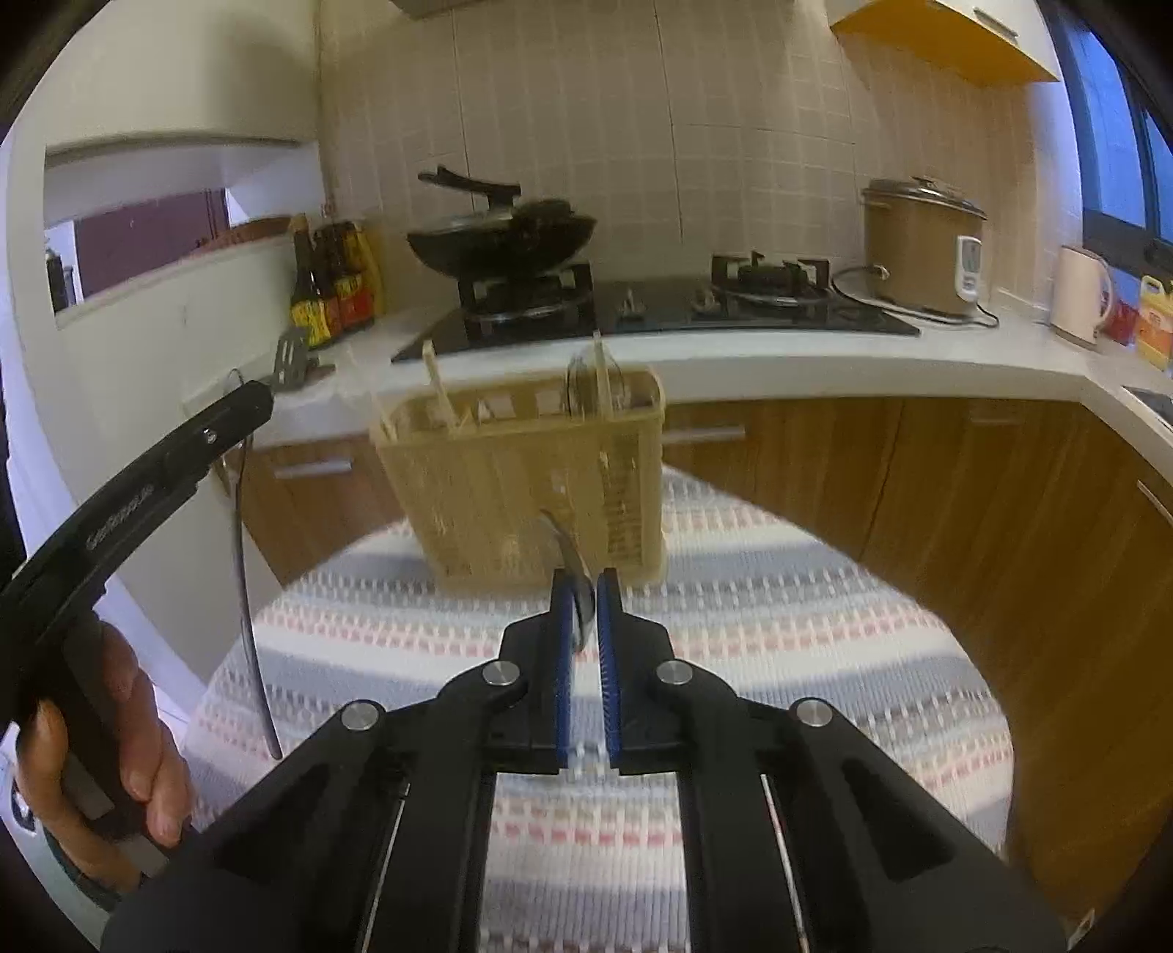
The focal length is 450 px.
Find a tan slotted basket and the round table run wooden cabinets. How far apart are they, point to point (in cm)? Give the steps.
Tan slotted basket: pixel (528, 476), depth ≈ 27.1 cm
Round table run wooden cabinets: pixel (916, 484), depth ≈ 52.6 cm
Difference across the image ≈ 51.6 cm
Depth difference = 52.6 − 27.1 = 25.5 cm
Distance = √(difference across the image² + depth difference²) = √(51.6² + 25.5²) = 57.6 cm
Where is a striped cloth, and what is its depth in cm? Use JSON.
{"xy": [770, 622], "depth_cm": 28.3}
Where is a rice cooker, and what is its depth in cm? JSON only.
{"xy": [924, 245], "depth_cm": 54.6}
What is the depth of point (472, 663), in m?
0.287
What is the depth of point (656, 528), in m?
0.301
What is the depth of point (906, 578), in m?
0.637
